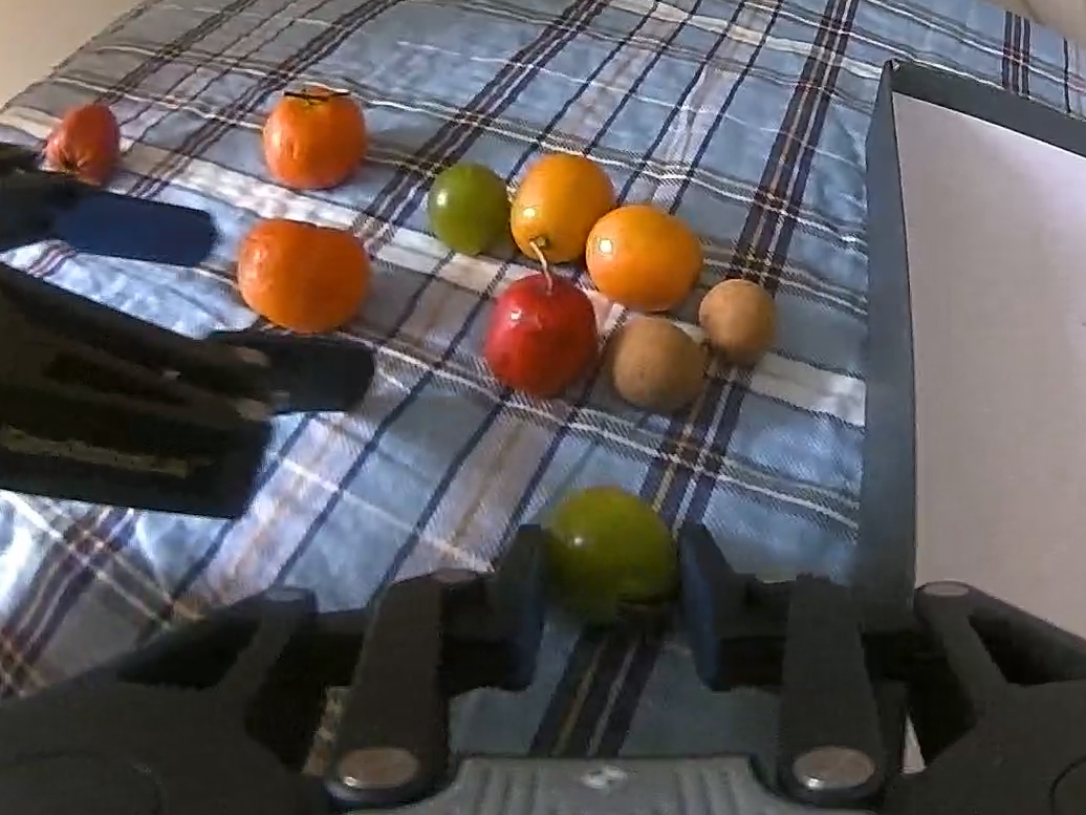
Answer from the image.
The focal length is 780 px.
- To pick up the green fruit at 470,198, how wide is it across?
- Best guess: 28 mm.
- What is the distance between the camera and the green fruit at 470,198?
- It's roughly 242 mm from the lens.
